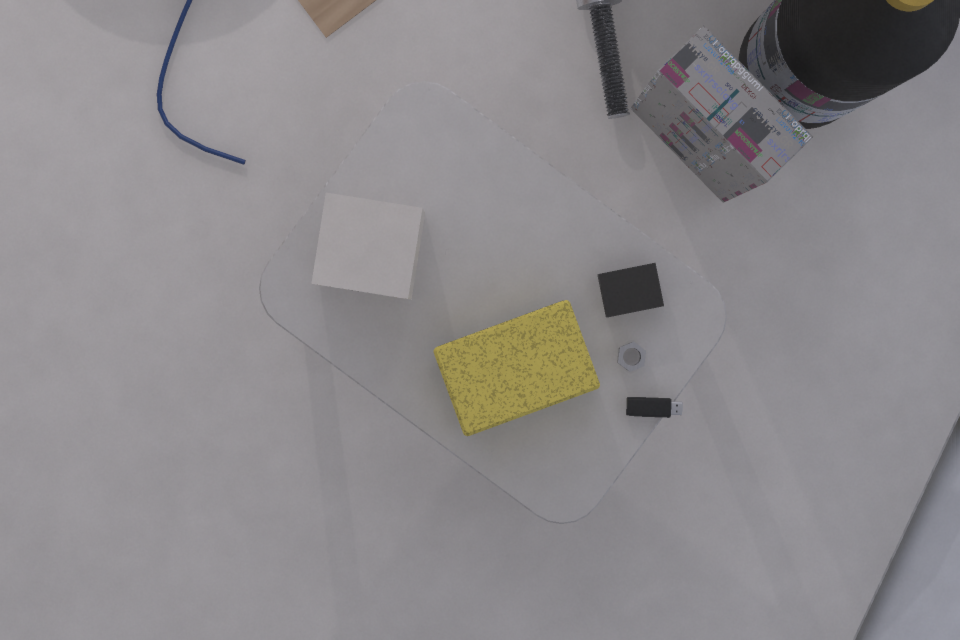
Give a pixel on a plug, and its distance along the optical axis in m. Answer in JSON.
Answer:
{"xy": [652, 407], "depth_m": 1.064}

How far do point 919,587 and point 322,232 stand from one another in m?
0.448

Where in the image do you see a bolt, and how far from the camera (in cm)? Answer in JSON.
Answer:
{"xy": [607, 55], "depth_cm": 117.1}

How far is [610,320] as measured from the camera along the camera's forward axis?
1.071 meters

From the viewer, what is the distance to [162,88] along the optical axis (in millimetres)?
1188

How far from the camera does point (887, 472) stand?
1.194 m

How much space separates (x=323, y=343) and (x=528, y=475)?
0.149 metres

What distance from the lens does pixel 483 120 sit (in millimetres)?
1071

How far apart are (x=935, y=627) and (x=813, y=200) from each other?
302 mm

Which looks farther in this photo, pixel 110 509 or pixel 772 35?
pixel 110 509

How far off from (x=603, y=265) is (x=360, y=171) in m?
0.159

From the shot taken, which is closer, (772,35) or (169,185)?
(772,35)

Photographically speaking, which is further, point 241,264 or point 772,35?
point 241,264

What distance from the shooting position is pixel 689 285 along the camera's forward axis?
107.1 centimetres

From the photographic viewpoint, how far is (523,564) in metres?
1.194

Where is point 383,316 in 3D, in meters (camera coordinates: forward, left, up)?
(1.071, 0.059, 0.002)

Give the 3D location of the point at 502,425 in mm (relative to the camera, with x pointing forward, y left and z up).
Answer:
(1071, -14, -64)

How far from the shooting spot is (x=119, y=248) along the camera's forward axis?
3.915 feet

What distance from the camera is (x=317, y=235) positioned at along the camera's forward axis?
107.1 centimetres
